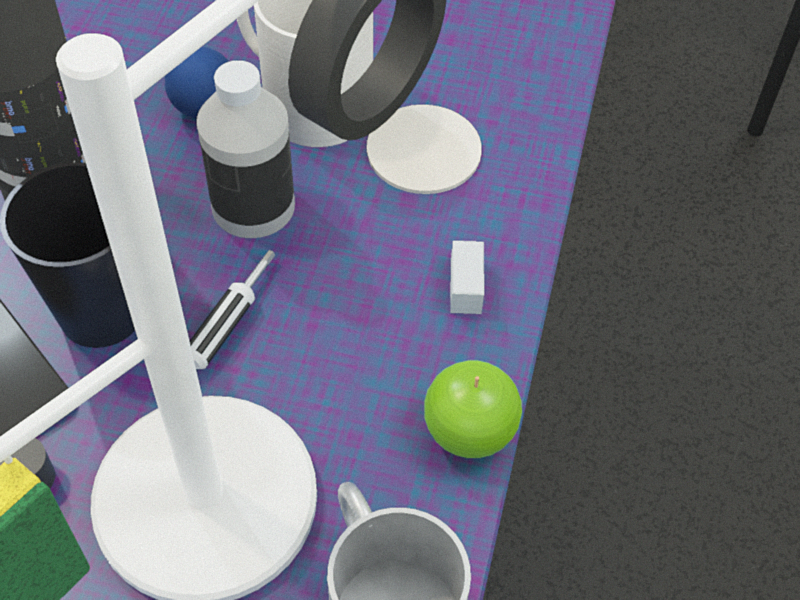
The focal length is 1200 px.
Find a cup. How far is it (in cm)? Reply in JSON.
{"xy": [68, 233], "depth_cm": 82.9}
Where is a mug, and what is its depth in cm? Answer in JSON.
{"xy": [395, 555], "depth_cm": 74.5}
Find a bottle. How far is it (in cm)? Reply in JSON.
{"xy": [246, 154], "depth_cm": 82.3}
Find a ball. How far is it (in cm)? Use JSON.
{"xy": [193, 80], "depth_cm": 92.3}
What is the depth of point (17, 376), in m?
0.817
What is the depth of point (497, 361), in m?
0.842
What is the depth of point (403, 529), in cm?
71.2
